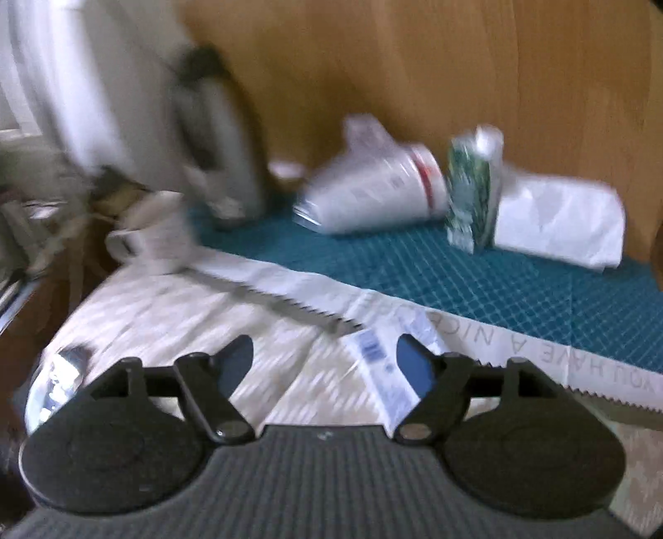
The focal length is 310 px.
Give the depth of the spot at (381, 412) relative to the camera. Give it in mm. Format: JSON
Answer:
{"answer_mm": 193}
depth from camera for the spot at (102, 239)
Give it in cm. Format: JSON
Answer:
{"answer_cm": 48.6}
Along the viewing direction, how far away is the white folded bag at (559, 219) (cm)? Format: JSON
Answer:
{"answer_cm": 22.3}
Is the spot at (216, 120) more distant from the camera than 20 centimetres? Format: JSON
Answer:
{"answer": true}
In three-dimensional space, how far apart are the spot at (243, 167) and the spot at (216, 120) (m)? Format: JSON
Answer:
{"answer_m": 0.070}
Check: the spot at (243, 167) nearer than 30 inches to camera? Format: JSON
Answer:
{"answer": true}
